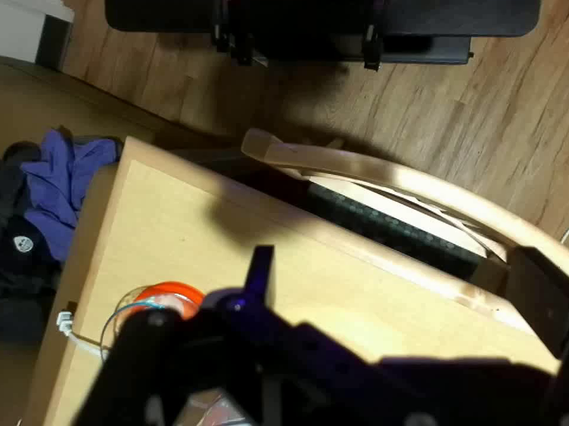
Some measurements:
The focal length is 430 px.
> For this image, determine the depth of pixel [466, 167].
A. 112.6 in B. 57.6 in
B.
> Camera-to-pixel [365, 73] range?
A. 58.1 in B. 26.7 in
A.
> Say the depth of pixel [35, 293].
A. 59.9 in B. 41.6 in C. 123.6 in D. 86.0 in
B.
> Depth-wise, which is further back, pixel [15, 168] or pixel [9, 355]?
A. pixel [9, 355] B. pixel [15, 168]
A.
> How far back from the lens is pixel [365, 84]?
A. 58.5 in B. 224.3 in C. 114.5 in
A.
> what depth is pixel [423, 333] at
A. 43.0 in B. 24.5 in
B.
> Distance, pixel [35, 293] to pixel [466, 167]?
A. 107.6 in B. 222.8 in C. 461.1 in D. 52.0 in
D.
